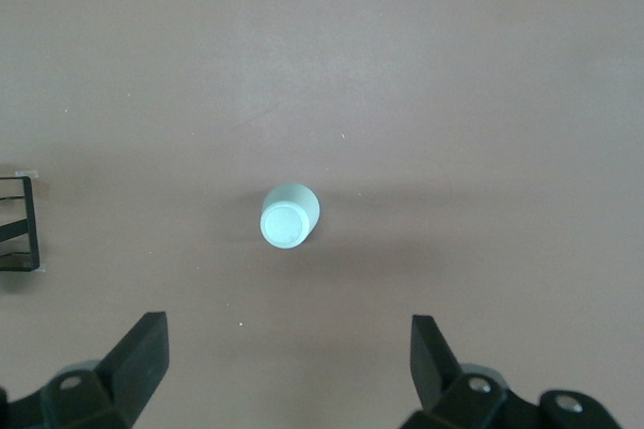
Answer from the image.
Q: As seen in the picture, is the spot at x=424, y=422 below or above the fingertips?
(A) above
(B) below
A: B
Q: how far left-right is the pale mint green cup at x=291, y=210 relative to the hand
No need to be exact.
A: Left: 20 millimetres
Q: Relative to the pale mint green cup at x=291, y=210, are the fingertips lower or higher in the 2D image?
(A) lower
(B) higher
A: A
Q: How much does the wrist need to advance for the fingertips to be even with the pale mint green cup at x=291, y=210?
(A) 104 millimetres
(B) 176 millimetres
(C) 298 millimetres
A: C
